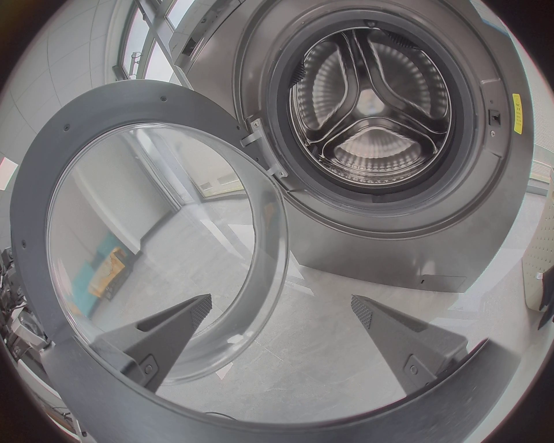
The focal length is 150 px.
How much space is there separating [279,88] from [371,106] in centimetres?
30.9

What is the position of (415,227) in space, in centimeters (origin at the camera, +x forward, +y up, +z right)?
(22.1, -1.1, 26.1)

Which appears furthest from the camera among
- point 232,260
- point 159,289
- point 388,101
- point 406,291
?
point 159,289

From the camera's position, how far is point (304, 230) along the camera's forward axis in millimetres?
412

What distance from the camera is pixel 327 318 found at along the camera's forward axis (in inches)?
16.18

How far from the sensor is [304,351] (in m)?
0.360

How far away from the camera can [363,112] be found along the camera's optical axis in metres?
0.338

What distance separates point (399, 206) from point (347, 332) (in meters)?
0.376

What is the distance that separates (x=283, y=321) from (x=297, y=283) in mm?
153

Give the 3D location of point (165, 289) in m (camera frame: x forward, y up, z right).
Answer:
(0.932, -0.524, -0.860)

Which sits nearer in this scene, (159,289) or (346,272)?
(346,272)

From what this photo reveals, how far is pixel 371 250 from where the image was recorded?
1.069 feet

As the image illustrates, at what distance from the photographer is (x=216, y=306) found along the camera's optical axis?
0.646 metres

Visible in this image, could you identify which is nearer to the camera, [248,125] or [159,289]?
[248,125]

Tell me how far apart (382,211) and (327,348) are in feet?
1.317

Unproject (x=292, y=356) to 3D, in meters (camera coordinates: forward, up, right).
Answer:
(0.360, -0.411, 0.046)

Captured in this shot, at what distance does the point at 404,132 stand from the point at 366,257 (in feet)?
1.214

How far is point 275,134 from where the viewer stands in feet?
0.820

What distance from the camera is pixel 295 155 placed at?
0.282m

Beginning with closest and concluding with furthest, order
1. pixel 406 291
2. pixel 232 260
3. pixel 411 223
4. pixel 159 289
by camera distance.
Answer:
pixel 411 223 → pixel 406 291 → pixel 232 260 → pixel 159 289

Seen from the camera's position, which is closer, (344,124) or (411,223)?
(411,223)

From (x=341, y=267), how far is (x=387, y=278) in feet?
0.479

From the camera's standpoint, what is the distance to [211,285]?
766 mm
